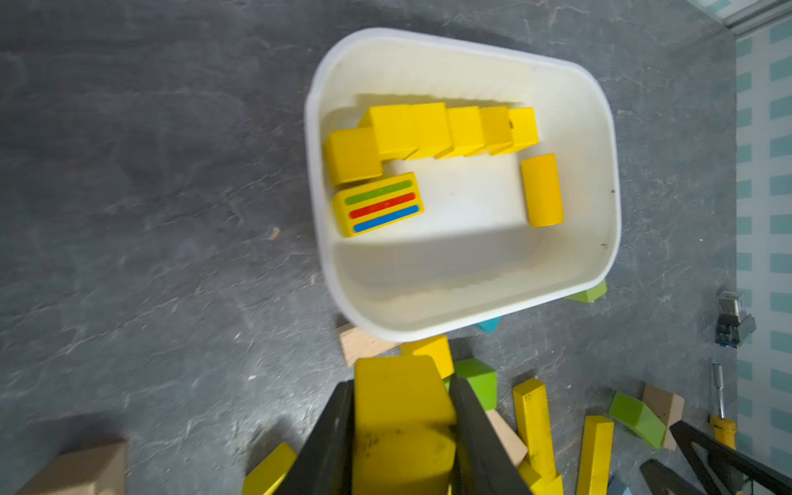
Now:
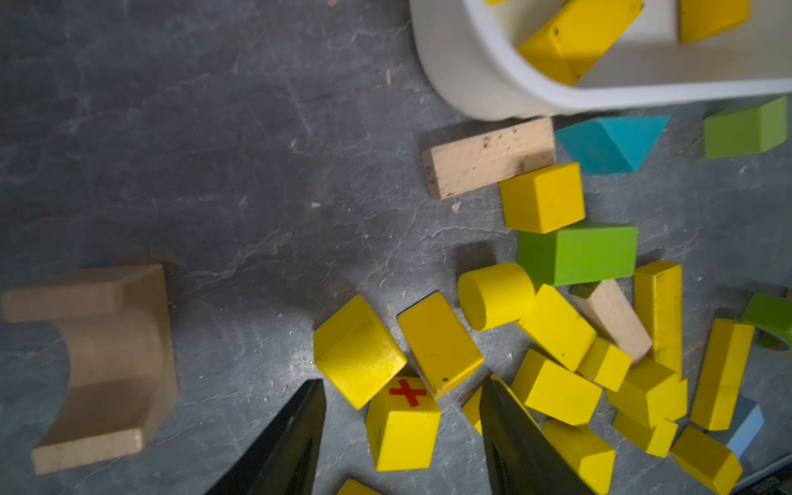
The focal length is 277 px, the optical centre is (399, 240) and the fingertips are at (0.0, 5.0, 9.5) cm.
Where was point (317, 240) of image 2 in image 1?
[251, 404]
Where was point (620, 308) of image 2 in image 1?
[498, 426]
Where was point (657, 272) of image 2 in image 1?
[525, 393]
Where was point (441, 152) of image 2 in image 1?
[347, 335]
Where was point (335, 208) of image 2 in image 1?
[268, 378]
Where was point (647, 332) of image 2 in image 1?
[523, 441]
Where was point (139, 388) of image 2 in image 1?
out of view
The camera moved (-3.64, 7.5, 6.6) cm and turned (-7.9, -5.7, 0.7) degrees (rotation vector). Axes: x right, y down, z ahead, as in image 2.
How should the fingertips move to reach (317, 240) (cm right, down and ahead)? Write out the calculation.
In image 1: (251, 404)
Lens distortion: small, but non-square pixels can throw off triangulation
Estimated depth ≈ 13.5 cm
Right of the camera = (x − centre x) × depth ÷ focal length = (317 − 399) × 13.5 ÷ 277 = -4.0 cm
Down from the camera = (y − centre y) × depth ÷ focal length = (240 − 240) × 13.5 ÷ 277 = 0.0 cm
Offset = (right, down, depth) − fingertips = (-4.0, 0.0, 13.5) − (0.0, 5.0, 9.5) = (-4.0, -5.0, 4.0) cm
Between the fingers? no
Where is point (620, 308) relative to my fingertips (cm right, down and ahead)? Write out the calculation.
In image 1: (498, 426)
Lens distortion: small
Corrected for the turn = (498, 426) rotated by (7.9, 5.7, -0.7) degrees = (523, 380)
Shift in x = 523 − 620 = -97 px
Pixels from centre = 523 − 399 = 124 px
Depth = (focal length × move right − pixels from centre × move ahead) ÷ shift = (277 × (-3.64) − 124 × 6.6) ÷ (-97) = (-1008.28 − 818.4) ÷ (-97) = -1826.68 ÷ (-97) = 18.8 cm
Right of the camera ≈ 15.0 cm
Down from the camera ≈ 4.4 cm
Offset = (right, down, depth) − fingertips = (15.0, 4.4, 18.8) − (0.0, 5.0, 9.5) = (15.0, -0.6, 9.3) cm
Between the fingers? no
